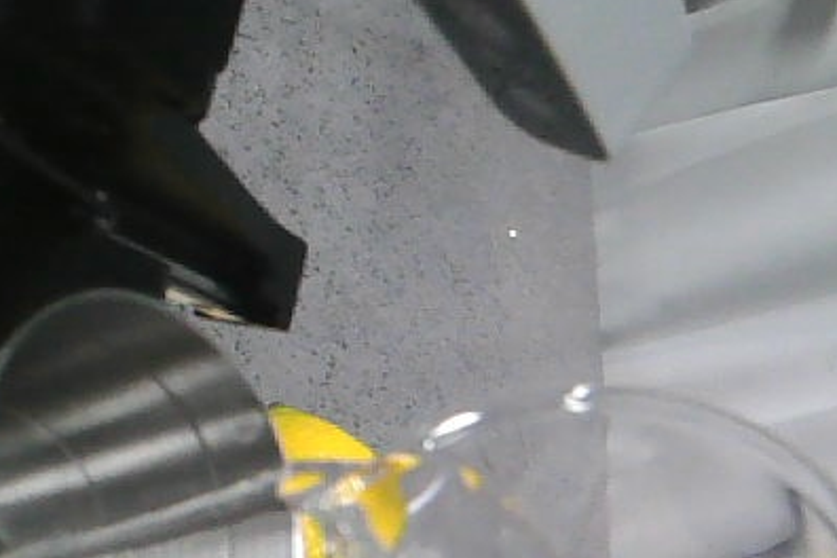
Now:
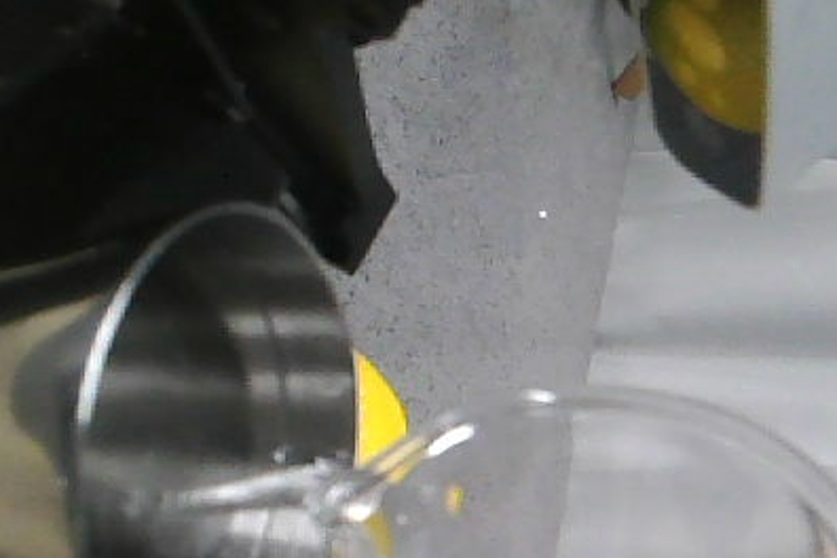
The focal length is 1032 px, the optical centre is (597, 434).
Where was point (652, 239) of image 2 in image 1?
[631, 227]
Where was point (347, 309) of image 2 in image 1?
[331, 380]
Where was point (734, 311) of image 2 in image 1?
[729, 274]
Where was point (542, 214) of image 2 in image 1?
[512, 234]
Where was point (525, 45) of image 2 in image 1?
[449, 77]
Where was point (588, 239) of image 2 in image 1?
[568, 245]
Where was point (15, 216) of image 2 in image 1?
moved
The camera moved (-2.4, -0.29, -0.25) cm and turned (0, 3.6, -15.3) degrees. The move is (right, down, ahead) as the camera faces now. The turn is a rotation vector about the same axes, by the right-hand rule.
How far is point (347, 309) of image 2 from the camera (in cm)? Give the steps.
In image 1: (331, 380)
Lens distortion: small
Corrected for the turn = (331, 380) rotated by (0, -3.6, 15.3) degrees = (286, 301)
Disparity in x = 286 − 347 = -61 px
Pixels from centre = 286 − 597 = -311 px
Depth = (focal length × move right − pixels from centre × move ahead) ÷ disparity = (1032 × (-2.4) − (-311) × (-0.25)) ÷ (-61) = (-2476.8 − 77.75) ÷ (-61) = -2554.55 ÷ (-61) = 41.9 cm
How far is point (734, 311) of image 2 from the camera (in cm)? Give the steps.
In image 1: (729, 274)
Lens distortion: small
Corrected for the turn = (729, 274) rotated by (0, -3.6, 15.3) degrees = (701, 307)
Disparity in x = 701 − 734 = -33 px
Pixels from centre = 701 − 597 = 104 px
Depth = (focal length × move right − pixels from centre × move ahead) ÷ disparity = (1032 × (-2.4) − 104 × (-0.25)) ÷ (-33) = (-2476.8 − (-26)) ÷ (-33) = -2450.8 ÷ (-33) = 74.3 cm
